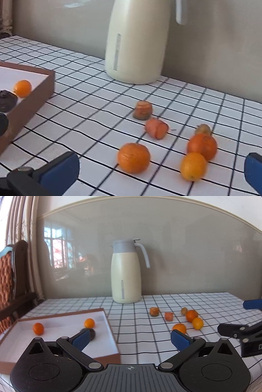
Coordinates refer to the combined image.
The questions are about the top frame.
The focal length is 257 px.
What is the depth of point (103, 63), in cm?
66.3
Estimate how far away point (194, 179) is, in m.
0.301
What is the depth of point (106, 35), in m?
0.712
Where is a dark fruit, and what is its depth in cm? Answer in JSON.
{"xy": [4, 100], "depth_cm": 35.8}
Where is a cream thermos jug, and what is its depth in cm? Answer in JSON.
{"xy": [139, 23], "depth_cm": 51.6}
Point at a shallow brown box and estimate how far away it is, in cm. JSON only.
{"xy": [32, 98], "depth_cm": 36.4}
